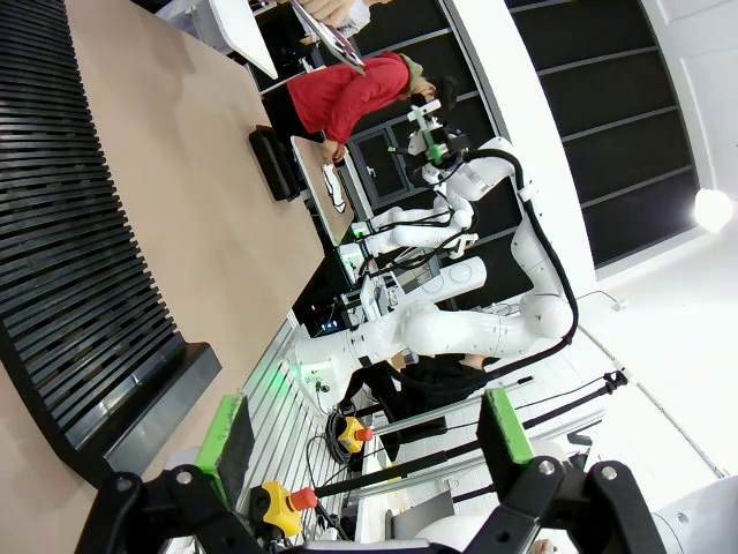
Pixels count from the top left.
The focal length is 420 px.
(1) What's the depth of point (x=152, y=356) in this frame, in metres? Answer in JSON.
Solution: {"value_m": 0.308}
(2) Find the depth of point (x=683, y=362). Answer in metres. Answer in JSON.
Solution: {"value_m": 2.964}
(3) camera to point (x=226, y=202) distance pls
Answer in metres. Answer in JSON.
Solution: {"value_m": 0.633}
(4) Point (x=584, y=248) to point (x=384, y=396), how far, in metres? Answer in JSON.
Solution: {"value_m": 3.805}
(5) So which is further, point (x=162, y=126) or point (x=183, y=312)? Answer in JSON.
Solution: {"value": "point (x=162, y=126)"}
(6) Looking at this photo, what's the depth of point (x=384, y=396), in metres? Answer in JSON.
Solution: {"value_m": 2.400}
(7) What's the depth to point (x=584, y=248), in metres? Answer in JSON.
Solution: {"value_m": 4.874}
